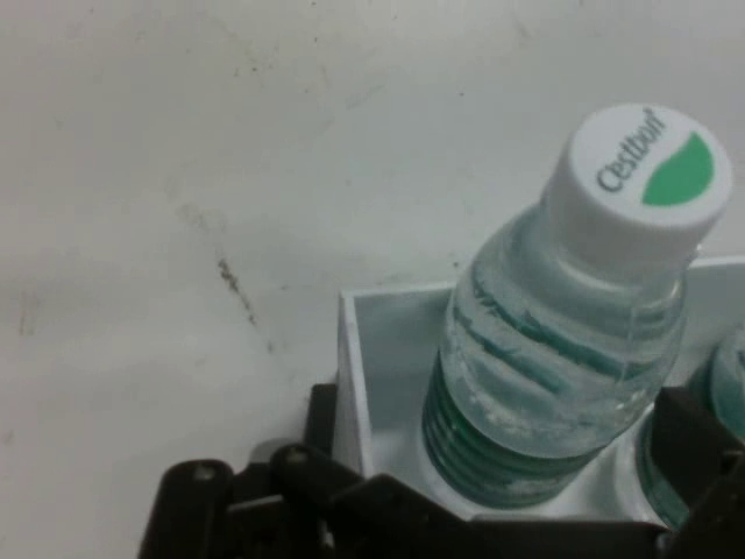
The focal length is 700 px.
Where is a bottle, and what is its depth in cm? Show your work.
Position in the image: (560, 342)
Endpoints: (487, 243), (668, 370)
Size in pixels = √((668 − 487)² + (370 − 243)²) = 221 px
Real size ≈ 6.0 cm
Depth = focal length × real size ÷ size in pixels = 700 × 6.0 ÷ 221 = 19.0 cm
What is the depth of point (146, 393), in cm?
31.9
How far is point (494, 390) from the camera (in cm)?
20.1
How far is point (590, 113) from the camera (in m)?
0.419
